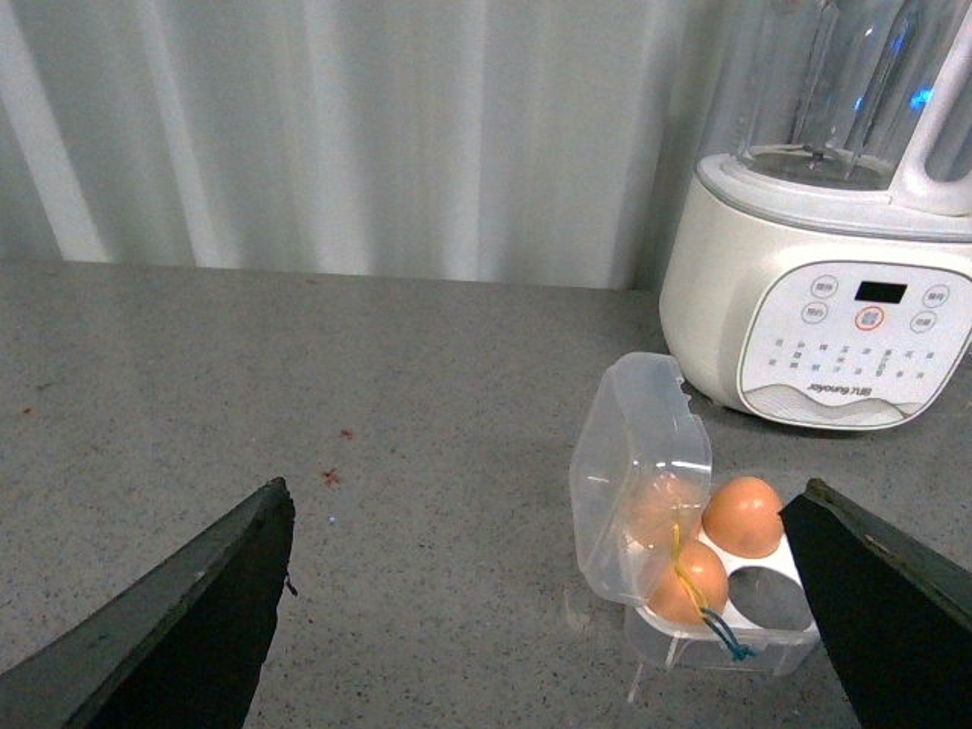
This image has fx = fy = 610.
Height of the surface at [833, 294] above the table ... 128mm
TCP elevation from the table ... 211mm
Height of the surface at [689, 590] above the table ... 55mm
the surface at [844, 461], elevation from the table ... 0mm
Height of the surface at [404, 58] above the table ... 230mm
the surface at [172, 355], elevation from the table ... 0mm
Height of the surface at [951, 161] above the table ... 205mm
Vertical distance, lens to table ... 282mm
